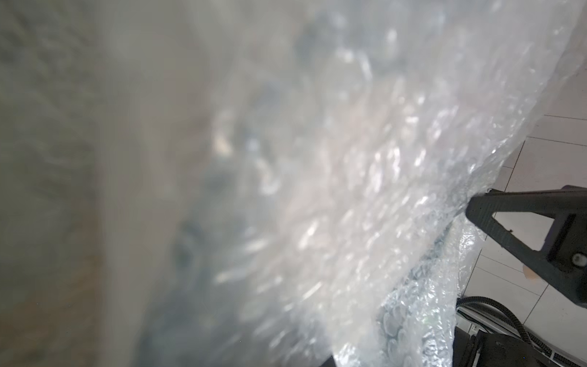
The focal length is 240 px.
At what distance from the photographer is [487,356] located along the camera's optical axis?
0.984ft

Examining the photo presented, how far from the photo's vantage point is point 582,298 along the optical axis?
13.9 cm

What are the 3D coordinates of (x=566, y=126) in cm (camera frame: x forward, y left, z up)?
(35.6, -43.9, 8.5)

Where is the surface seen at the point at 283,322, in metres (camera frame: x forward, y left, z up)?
(0.100, 0.004, -0.052)

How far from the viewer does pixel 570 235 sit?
0.472 ft

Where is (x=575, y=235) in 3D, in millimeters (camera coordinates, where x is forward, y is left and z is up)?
(143, -180, -31)

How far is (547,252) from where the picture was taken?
0.482 ft

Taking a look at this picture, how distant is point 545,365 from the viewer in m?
0.261

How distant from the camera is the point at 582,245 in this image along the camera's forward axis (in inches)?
5.61

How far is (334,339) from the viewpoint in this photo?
0.137m

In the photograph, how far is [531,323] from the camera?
52.5 cm

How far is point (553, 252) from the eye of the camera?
147 mm
